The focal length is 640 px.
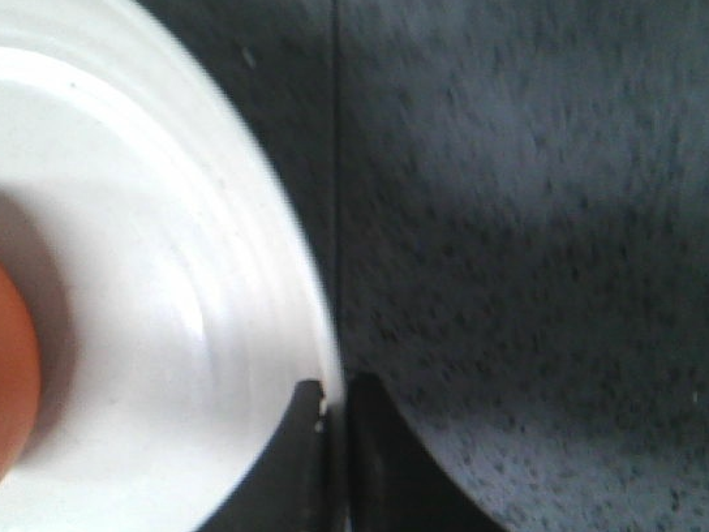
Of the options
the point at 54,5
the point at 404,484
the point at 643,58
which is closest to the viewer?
the point at 404,484

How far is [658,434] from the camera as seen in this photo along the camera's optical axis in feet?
0.57

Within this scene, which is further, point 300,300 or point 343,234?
point 343,234

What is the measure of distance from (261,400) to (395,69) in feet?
0.31

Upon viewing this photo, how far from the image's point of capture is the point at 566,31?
0.17 metres

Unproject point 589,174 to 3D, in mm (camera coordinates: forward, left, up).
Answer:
(169, -61, 24)

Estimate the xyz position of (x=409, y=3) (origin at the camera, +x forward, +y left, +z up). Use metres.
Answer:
(0.171, -0.015, 0.070)

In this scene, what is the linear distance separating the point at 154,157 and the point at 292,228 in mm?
38

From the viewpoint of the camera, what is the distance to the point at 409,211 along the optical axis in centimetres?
17.7

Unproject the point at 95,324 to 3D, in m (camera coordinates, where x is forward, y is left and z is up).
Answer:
(0.159, 0.065, -0.014)

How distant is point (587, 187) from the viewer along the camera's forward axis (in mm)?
169

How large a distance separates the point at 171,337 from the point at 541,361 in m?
0.10

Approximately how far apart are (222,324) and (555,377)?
0.09 meters

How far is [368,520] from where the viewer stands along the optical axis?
82 mm

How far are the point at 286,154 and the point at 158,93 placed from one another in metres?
0.05

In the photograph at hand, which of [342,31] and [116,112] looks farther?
[342,31]

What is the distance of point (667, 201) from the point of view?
0.17 m

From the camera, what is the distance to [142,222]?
5.98 inches

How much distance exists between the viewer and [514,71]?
0.17 metres

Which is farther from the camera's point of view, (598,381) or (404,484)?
(598,381)

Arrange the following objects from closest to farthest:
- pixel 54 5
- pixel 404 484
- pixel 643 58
pixel 404 484 < pixel 54 5 < pixel 643 58

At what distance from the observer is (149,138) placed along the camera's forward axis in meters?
0.15

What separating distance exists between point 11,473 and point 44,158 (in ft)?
0.27
